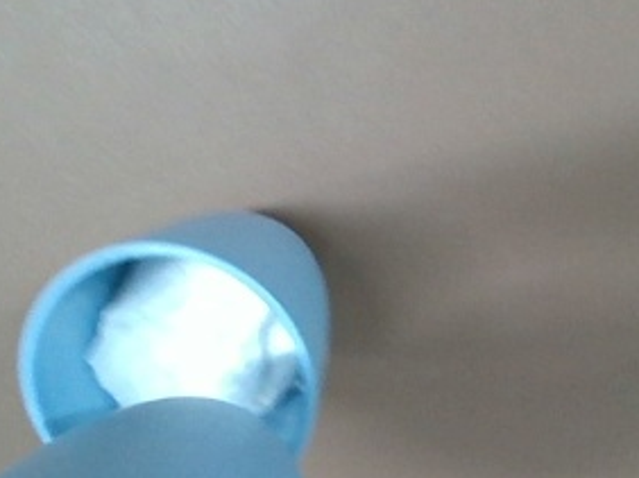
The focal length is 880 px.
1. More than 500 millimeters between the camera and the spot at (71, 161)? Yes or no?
no
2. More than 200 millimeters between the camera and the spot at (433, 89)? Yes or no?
yes
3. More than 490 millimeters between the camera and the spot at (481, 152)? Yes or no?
no
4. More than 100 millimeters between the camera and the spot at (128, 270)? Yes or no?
yes
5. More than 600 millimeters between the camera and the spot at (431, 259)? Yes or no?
no
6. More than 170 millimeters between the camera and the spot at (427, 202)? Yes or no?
yes
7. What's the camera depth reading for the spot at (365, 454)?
343 millimeters
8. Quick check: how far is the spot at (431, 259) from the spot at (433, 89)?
60 millimeters
